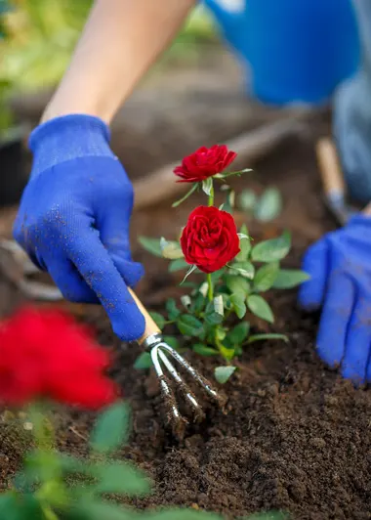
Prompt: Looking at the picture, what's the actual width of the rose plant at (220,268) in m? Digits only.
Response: 0.144

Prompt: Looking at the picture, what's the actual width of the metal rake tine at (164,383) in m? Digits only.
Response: 0.005

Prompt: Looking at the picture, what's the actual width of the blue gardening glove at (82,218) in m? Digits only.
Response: 0.108

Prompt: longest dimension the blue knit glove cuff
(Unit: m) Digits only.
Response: 0.077

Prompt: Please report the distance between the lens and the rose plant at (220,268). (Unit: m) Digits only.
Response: 0.798

